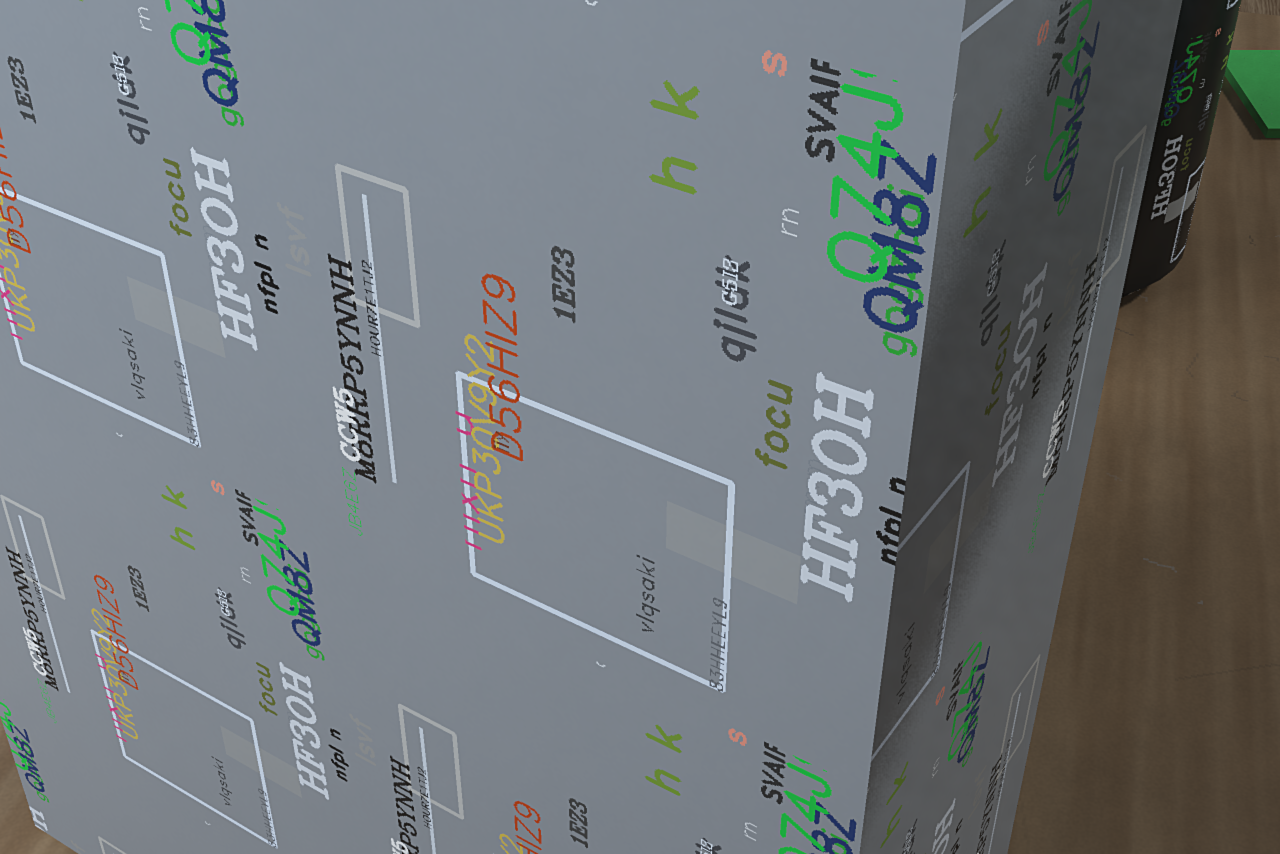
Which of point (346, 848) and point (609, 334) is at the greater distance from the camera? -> Point (346, 848).
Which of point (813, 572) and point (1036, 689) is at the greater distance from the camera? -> Point (1036, 689).
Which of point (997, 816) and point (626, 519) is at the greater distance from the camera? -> Point (997, 816).
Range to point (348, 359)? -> Around 18.8cm.
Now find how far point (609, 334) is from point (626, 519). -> Around 2.3cm.
